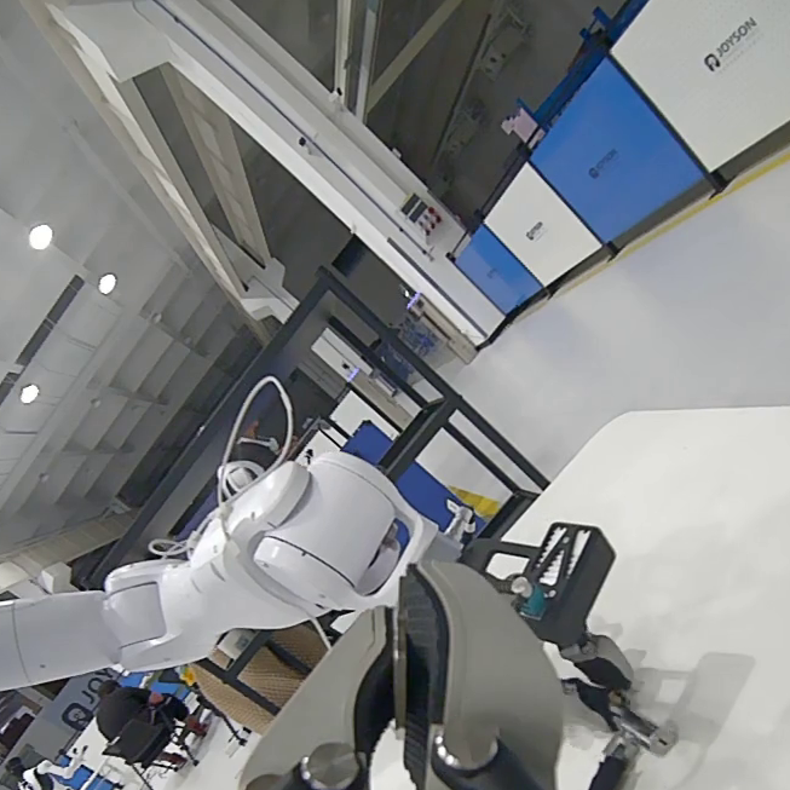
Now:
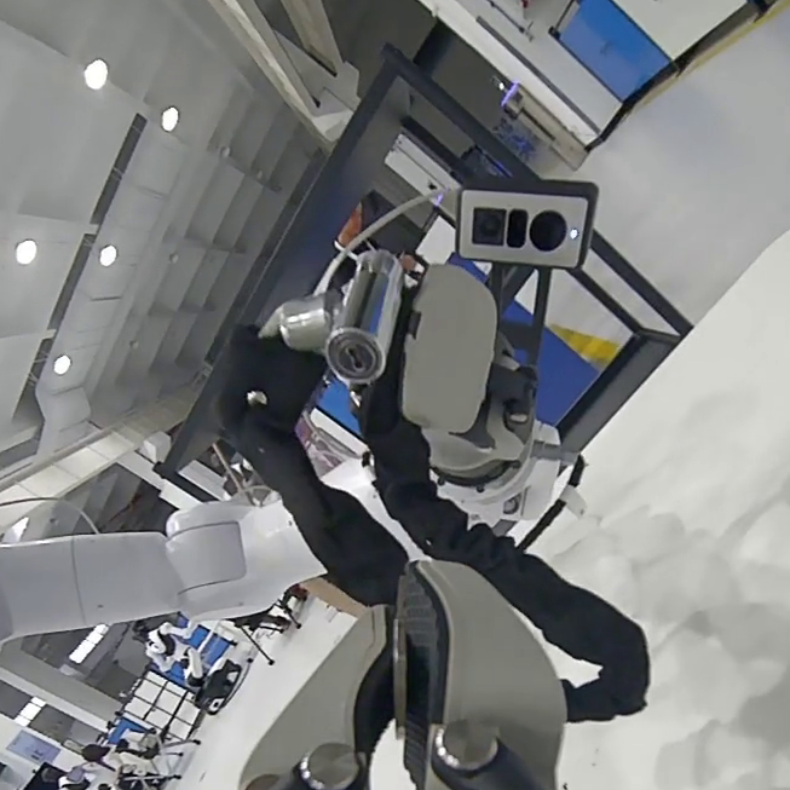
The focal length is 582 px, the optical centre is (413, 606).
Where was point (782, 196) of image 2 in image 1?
[630, 394]
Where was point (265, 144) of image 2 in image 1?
[195, 315]
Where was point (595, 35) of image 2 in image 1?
[483, 262]
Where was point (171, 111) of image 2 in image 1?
[109, 278]
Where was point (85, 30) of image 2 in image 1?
[34, 198]
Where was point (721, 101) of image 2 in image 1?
[583, 319]
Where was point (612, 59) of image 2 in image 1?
[497, 282]
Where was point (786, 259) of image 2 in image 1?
[611, 440]
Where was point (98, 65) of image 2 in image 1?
[44, 230]
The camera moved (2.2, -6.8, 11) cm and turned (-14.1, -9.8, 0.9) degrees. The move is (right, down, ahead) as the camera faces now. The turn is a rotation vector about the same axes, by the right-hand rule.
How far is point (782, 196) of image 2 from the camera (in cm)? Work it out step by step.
Same point in image 1: (630, 394)
Lens distortion: too large to triangulate
Estimated depth ≈ 204.2 cm
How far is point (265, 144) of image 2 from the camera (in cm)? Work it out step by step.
Same point in image 1: (195, 315)
Lens distortion: too large to triangulate
Estimated depth ≈ 612.1 cm
